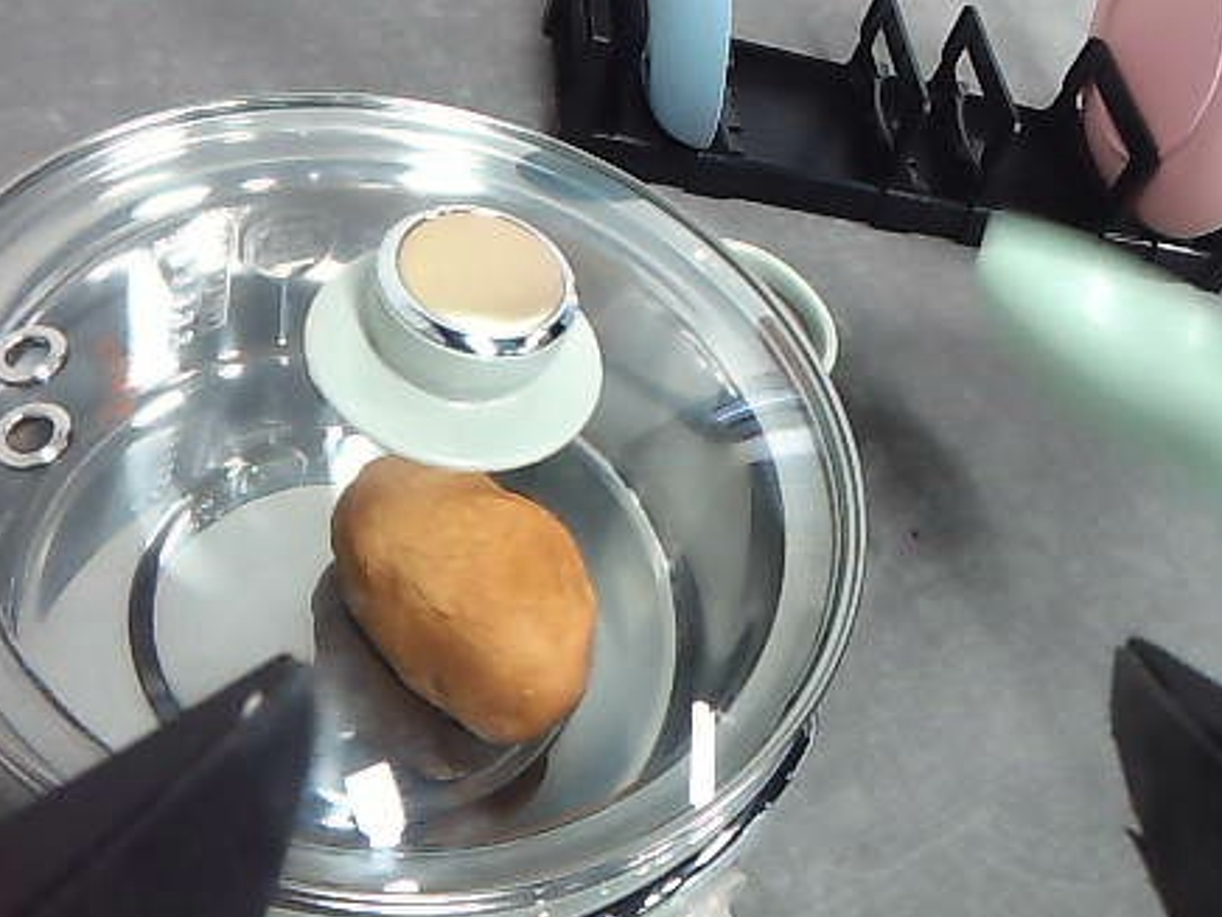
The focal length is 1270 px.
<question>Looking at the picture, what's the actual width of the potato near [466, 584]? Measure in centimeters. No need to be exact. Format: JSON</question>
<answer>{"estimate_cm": 6}</answer>
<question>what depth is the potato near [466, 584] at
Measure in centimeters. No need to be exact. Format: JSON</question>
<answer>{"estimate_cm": 35}</answer>
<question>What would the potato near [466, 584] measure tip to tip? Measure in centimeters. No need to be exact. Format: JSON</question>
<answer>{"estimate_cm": 9}</answer>
